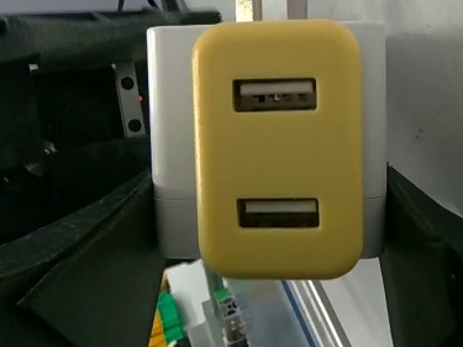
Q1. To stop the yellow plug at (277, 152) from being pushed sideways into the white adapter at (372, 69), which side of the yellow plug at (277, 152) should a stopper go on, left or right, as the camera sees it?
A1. Right.

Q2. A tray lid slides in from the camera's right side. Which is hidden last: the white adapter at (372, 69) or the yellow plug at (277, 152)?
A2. The yellow plug.

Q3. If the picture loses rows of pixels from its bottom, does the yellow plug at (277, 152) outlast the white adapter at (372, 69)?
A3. No.

